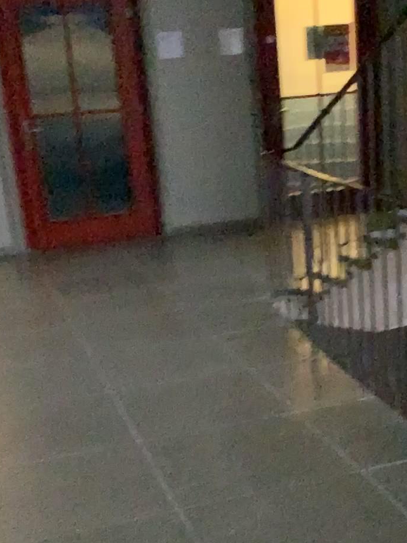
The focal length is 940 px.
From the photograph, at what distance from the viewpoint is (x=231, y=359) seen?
4.74 meters

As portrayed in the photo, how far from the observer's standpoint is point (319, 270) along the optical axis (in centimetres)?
439

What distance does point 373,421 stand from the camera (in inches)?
148

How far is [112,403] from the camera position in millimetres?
4250

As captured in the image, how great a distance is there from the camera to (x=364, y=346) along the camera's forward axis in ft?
13.1

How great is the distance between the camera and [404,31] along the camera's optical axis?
183 inches

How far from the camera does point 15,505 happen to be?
10.9ft

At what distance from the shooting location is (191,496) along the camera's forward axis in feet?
10.7

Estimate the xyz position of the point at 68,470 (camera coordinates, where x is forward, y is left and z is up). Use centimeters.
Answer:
(357, 51, -75)

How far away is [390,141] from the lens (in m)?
4.83
